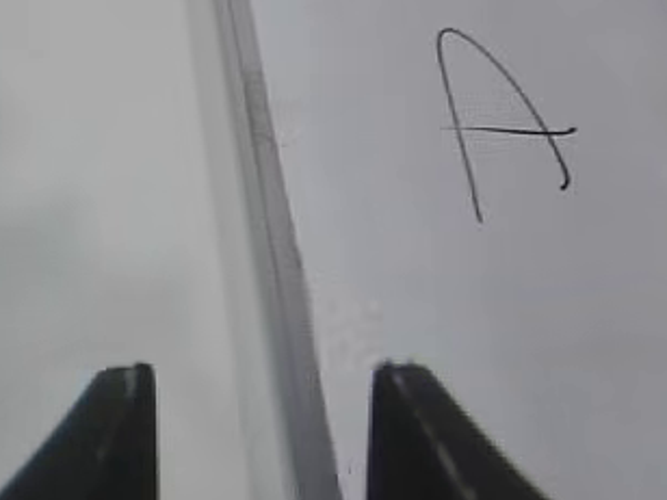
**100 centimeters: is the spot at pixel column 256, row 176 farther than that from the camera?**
Nope

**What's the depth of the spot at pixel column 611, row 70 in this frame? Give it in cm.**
53.6 centimeters

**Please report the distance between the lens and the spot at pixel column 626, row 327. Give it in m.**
0.463 meters

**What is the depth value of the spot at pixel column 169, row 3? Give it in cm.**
55.0 centimeters

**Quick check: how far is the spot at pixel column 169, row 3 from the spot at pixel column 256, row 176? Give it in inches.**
4.8 inches

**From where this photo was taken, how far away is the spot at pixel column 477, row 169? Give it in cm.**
50.0 centimeters

